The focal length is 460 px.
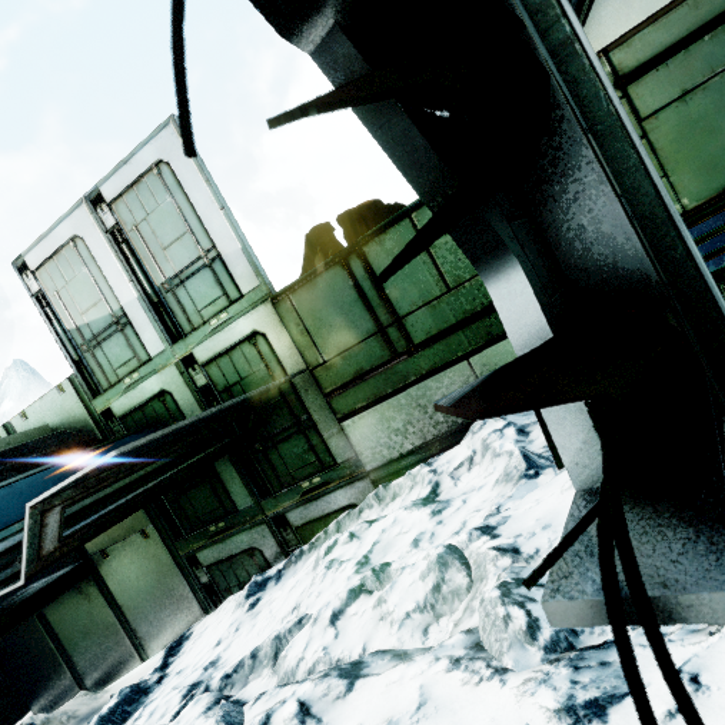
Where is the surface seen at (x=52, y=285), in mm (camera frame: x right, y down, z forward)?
(-4775, -1175, 6955)

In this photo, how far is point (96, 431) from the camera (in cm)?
713

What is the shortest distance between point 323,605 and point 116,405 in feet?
16.7

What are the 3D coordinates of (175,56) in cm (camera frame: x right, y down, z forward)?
(-29, -48, 73)

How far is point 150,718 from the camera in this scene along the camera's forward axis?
13.2ft

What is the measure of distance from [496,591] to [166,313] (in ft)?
19.4

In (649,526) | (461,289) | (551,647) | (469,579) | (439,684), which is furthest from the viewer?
(461,289)

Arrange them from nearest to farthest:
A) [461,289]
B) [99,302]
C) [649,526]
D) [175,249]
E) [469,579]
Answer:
1. [649,526]
2. [469,579]
3. [461,289]
4. [175,249]
5. [99,302]

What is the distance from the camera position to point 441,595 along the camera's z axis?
2649mm

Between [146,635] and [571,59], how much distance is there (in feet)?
30.7

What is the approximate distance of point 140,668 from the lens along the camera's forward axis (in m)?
7.21

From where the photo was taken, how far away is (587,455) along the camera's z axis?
1106 mm

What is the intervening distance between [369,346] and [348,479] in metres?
1.88

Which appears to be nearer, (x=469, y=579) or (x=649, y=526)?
(x=649, y=526)

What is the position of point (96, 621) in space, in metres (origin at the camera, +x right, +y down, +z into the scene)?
(-4.75, 4.62, 7.78)

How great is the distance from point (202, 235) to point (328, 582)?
4.68m

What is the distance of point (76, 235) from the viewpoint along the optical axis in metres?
6.68

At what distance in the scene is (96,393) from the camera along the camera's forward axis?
708 cm

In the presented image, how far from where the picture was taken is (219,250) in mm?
6136

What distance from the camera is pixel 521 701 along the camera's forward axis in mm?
1560

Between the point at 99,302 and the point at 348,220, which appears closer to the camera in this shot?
the point at 348,220

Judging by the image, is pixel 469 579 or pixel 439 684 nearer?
pixel 439 684

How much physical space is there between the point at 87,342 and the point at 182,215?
254cm
